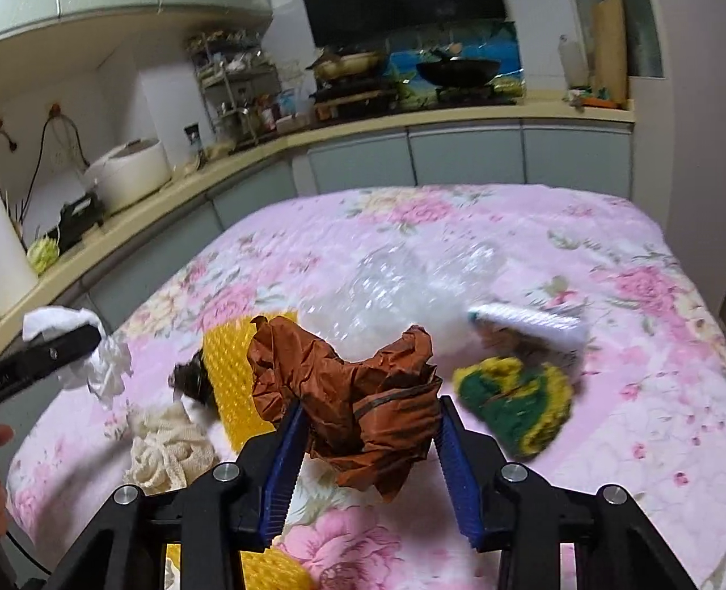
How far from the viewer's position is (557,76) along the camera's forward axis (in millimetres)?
1141

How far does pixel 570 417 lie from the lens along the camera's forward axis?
0.162 m

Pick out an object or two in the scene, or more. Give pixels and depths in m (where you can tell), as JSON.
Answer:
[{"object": "silvery packet", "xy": [527, 319], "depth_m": 0.175}, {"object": "crumpled brown wrapper", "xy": [352, 387], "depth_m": 0.105}, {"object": "floral tablecloth", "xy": [629, 346], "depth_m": 0.184}, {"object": "white tissue", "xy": [106, 370], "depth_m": 0.167}, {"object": "cream cloth", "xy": [164, 449], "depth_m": 0.176}, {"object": "white bag", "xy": [55, 319]}]

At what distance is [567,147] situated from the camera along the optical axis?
2.885 feet

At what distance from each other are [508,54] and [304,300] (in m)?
1.524

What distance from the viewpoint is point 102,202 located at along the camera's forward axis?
0.887 meters

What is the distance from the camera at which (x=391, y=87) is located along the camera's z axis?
1254 mm

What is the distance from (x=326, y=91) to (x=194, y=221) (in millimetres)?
743

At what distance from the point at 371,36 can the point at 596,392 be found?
1.599 m

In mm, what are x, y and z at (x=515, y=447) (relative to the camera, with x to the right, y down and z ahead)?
(76, 74, 150)

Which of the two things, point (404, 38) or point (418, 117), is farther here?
point (404, 38)

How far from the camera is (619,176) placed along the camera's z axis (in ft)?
2.806

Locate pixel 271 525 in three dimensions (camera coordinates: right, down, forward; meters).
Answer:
(-0.021, 0.051, 0.064)

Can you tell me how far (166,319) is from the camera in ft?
1.229

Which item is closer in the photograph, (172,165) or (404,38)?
(172,165)

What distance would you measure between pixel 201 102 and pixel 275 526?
62.89 inches

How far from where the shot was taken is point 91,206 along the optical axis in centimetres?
79.3

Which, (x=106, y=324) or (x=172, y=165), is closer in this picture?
(x=106, y=324)
